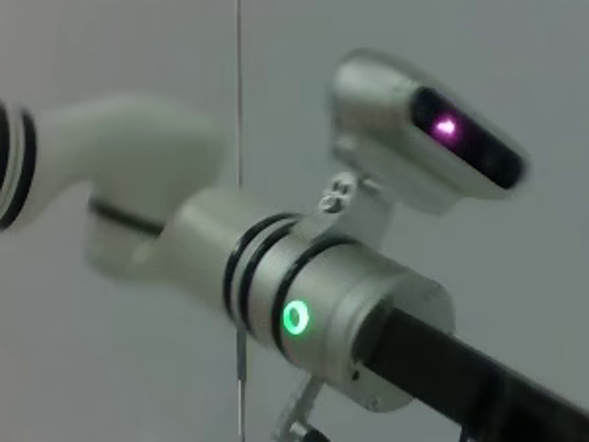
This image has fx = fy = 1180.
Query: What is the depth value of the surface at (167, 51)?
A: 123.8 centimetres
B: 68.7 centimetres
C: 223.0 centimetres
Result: B
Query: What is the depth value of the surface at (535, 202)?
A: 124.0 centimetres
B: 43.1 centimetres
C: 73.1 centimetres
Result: C
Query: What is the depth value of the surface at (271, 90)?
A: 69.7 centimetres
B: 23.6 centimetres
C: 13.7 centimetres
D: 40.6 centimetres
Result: A
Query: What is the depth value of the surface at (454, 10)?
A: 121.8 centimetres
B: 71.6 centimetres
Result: B
